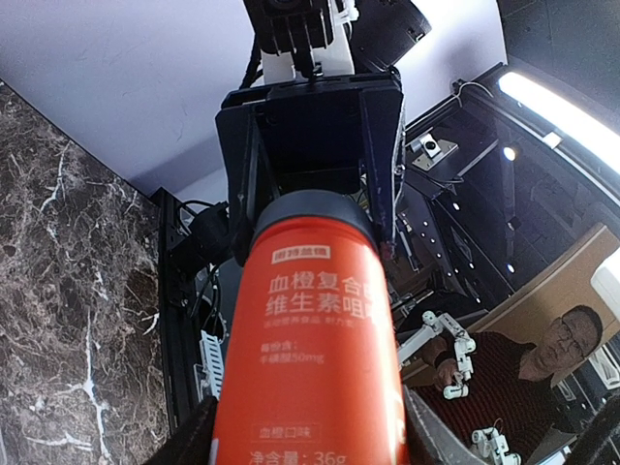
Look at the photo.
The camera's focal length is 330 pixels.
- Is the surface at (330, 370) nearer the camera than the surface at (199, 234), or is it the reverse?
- The surface at (330, 370).
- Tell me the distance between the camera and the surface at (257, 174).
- Roughly 15.4 centimeters.
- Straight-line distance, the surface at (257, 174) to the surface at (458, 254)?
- Roughly 588.0 centimeters.
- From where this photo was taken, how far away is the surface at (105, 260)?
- Roughly 42.2 centimeters.
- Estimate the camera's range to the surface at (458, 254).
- Roughly 534.1 centimeters.
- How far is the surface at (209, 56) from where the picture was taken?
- Roughly 54.8 centimeters.
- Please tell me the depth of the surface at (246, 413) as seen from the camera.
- Roughly 6.6 centimeters.
